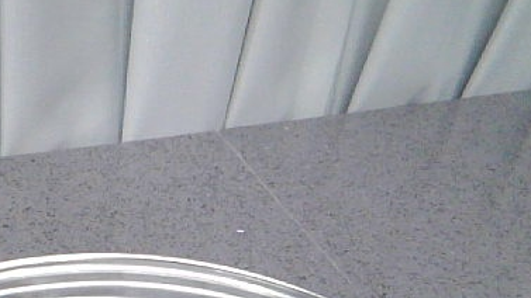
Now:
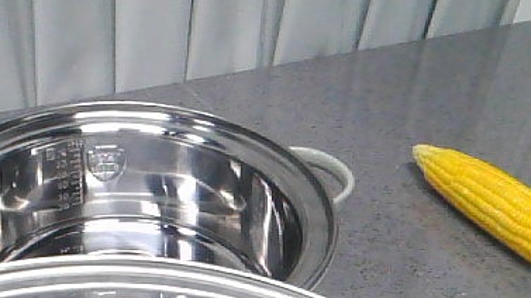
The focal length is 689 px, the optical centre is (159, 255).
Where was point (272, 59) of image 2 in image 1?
[349, 103]
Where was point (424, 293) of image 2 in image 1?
out of view
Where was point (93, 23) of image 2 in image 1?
[96, 41]
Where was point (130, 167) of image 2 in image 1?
out of view
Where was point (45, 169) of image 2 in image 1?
out of view
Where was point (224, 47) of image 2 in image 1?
[285, 84]
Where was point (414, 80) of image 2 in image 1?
out of view
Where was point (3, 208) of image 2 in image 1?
out of view
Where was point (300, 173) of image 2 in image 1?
out of view
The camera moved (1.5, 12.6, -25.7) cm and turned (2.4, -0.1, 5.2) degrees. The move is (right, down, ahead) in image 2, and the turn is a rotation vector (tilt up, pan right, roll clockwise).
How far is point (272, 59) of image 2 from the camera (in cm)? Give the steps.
Match in image 1: (349, 103)
Lens distortion: small
Without the rotation = (349, 103) rotated by (-2.4, 0.1, -5.2) degrees = (335, 116)
Disparity in x = 335 − 272 = 63 px
Pixels from centre = 335 − 159 = 176 px
Depth = (focal length × move right − pixels from centre × move ahead) ÷ disparity = (689 × 1.5 − 176 × (-25.7)) ÷ 63 = (1033.5 − (-4523.2)) ÷ 63 = 5556.7 ÷ 63 = 88.2 cm
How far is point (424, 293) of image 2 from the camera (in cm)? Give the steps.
Match in image 1: out of view, so can't triangulate
Depth ≈ 54.1 cm
